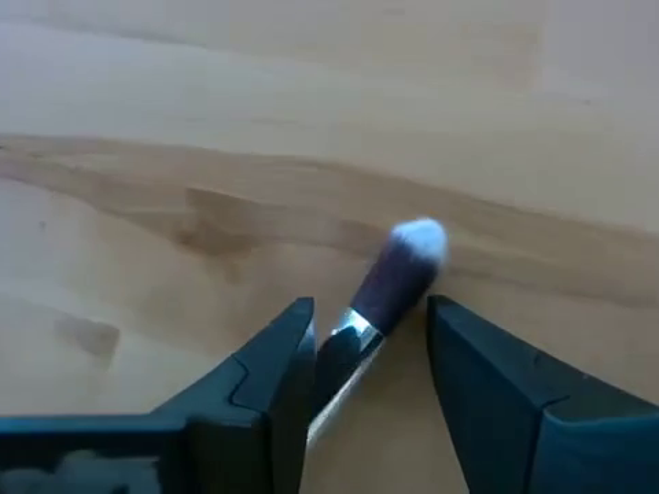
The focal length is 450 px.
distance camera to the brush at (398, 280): 11 centimeters
